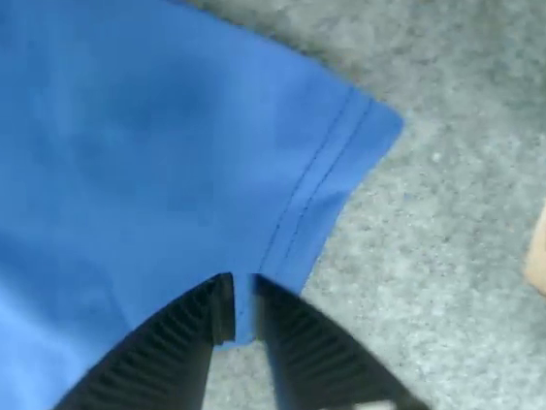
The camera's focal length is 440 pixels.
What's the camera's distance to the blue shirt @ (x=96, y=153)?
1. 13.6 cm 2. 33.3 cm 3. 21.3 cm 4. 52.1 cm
1
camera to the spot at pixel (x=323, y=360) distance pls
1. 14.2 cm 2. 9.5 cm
2
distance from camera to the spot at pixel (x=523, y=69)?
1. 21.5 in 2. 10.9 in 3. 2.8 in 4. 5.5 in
4
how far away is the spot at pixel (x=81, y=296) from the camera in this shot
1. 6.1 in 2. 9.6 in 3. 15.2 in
1
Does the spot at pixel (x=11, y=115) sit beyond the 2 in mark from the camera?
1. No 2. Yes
2
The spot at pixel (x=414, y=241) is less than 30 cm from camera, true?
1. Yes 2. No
1
